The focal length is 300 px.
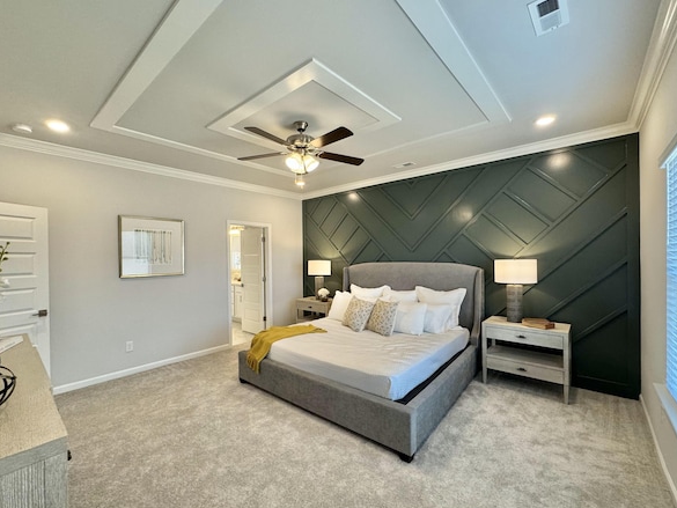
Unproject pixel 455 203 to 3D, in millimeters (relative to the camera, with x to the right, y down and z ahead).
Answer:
(1552, -673, 4131)

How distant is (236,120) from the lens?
2688mm

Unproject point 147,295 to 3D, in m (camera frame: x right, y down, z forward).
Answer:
(-2.49, 0.55, 3.86)

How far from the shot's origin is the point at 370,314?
3621mm

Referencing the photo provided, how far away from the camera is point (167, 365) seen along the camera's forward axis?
156 inches

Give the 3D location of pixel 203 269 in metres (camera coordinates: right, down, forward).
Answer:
(-2.01, 0.23, 4.43)

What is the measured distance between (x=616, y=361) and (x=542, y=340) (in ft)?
2.67

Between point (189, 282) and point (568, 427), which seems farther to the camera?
point (189, 282)

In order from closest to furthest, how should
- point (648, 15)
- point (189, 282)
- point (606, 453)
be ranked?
point (648, 15), point (606, 453), point (189, 282)

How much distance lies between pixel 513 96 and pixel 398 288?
8.86 ft

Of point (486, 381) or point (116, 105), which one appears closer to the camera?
point (116, 105)

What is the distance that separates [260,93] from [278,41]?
0.56m

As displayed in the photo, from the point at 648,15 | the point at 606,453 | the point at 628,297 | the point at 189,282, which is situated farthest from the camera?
the point at 189,282

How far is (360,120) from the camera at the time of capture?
9.24ft

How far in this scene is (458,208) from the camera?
410cm

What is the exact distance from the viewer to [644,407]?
9.04 feet

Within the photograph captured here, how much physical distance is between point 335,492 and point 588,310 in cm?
312

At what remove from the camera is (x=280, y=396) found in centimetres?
293

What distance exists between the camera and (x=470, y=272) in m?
3.90

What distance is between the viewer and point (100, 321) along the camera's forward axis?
3.47 metres

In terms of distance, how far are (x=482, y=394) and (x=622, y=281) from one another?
178 cm

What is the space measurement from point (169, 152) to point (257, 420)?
302 cm

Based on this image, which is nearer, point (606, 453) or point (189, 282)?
point (606, 453)
